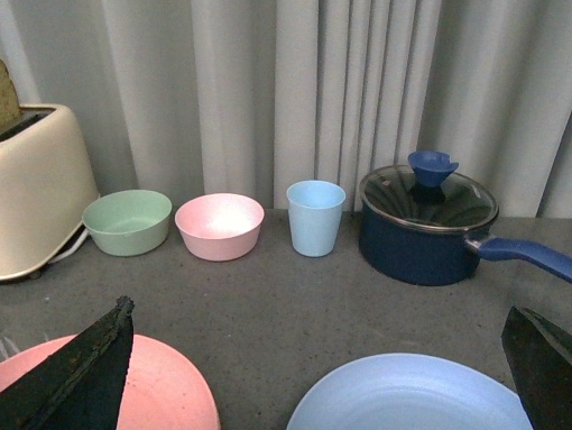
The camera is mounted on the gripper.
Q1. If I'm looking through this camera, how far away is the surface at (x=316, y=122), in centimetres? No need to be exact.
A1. 61 cm.

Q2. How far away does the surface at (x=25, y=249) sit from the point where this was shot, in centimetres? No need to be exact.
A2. Close to 51 cm.

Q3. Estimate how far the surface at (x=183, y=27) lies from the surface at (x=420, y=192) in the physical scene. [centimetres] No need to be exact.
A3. About 38 cm, straight-line.

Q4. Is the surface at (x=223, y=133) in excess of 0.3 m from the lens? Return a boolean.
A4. True

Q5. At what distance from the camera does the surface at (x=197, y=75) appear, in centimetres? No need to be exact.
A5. 58 cm.

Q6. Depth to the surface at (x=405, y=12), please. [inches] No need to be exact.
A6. I'd estimate 21 in.

